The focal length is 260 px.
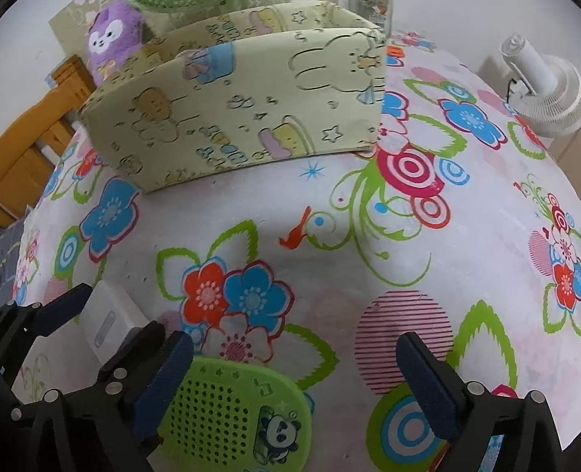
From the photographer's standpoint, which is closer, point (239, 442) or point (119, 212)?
point (239, 442)

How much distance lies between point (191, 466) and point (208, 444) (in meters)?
0.021

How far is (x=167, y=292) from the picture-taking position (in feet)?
0.488

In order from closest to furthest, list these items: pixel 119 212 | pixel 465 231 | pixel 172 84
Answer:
pixel 172 84 < pixel 465 231 < pixel 119 212

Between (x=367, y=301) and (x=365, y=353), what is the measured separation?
2.9 centimetres

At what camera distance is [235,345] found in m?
0.129

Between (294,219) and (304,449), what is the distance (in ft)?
0.437

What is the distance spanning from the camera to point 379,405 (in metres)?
0.103

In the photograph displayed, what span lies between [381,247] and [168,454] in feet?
0.585

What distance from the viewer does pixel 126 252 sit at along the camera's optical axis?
0.558ft

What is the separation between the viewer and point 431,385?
2.73 inches

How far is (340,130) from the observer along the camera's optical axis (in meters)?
0.159

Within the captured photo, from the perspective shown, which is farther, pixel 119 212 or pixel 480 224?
pixel 119 212

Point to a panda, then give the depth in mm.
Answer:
[234,424], 100 mm

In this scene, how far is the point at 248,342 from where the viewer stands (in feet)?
0.421

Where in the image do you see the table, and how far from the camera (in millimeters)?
(296, 221), 161 millimeters

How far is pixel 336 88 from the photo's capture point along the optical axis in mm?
131

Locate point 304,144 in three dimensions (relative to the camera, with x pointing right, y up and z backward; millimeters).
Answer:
(9, 64, -169)

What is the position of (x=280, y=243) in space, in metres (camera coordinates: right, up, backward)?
(-0.006, -0.004, -0.155)
